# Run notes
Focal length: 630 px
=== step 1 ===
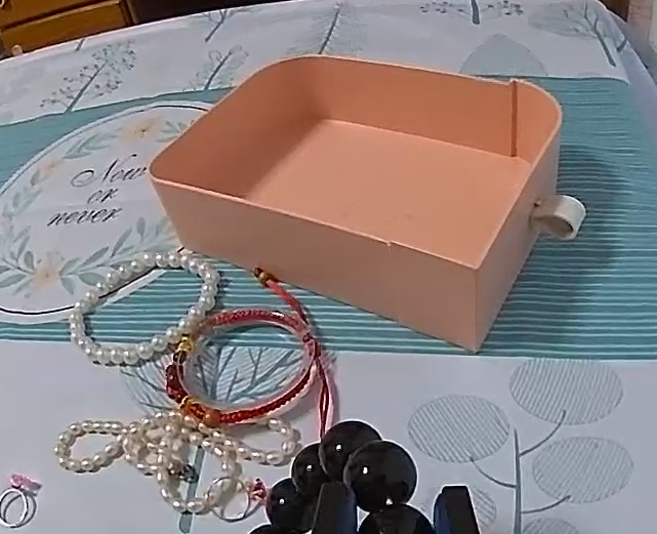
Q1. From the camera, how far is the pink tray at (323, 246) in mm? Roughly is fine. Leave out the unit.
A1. 258

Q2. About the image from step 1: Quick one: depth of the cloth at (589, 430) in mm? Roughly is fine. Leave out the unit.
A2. 214

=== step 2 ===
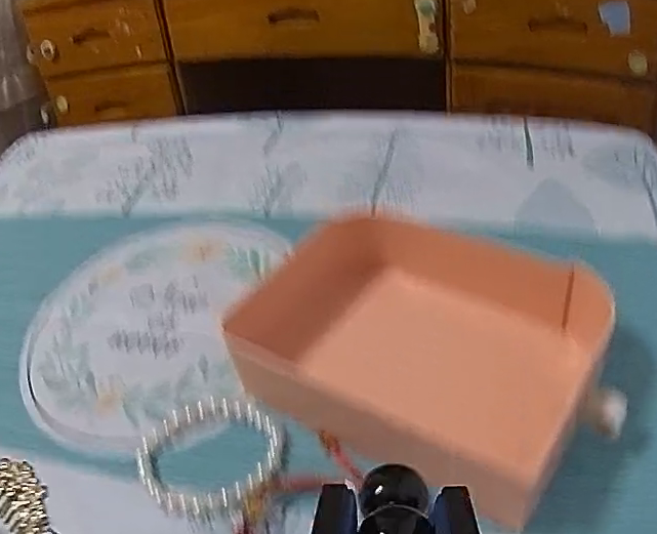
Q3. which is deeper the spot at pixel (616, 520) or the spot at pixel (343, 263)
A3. spot at pixel (343, 263)

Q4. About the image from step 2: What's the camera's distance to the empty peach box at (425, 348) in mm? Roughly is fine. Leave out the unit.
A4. 349

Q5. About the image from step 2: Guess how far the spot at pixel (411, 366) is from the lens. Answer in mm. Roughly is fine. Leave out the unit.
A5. 340

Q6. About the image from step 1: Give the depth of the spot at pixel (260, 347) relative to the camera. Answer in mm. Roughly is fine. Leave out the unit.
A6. 271

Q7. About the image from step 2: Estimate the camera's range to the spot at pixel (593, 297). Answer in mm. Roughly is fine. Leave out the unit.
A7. 308

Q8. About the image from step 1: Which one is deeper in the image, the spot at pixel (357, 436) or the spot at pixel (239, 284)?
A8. spot at pixel (239, 284)

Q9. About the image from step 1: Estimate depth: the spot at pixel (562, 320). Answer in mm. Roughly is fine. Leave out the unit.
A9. 253

